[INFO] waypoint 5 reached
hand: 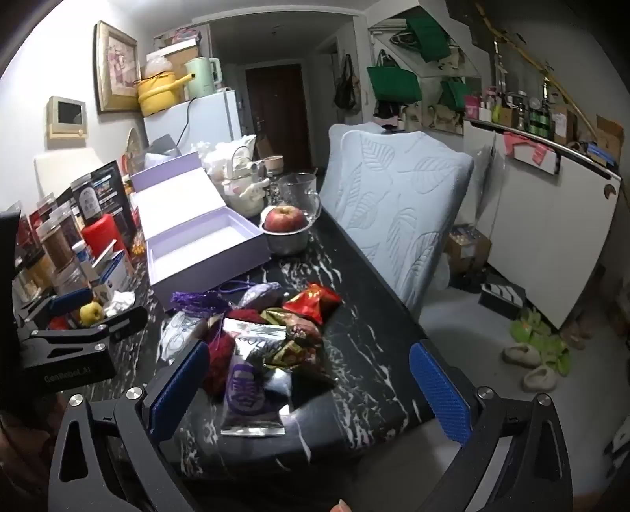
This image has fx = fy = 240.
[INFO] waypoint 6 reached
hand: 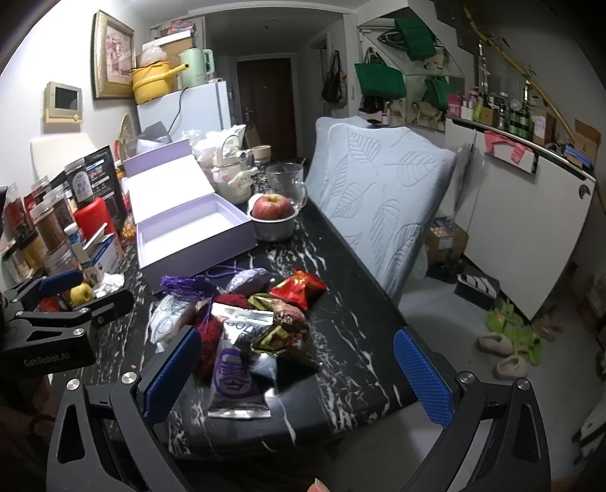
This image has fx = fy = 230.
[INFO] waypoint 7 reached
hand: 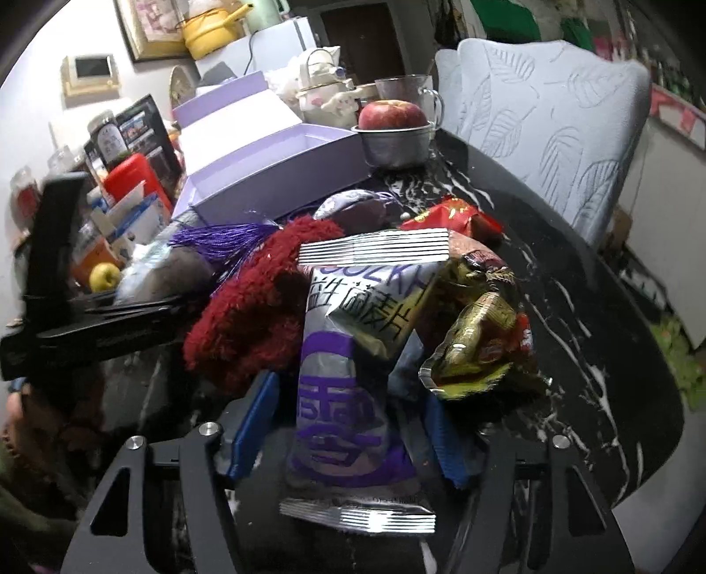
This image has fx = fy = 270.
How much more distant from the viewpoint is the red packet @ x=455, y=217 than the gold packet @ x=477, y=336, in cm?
7.4 cm.
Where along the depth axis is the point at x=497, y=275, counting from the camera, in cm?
8.5 cm.
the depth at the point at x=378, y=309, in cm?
8.8 cm.
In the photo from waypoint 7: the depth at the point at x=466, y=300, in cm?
8.9 cm.
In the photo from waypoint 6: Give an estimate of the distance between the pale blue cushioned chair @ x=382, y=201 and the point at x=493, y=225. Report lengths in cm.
118.5 cm.
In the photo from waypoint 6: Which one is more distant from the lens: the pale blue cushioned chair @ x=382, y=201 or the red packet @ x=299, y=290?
The pale blue cushioned chair.
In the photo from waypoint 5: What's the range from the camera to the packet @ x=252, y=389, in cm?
19.8 cm.
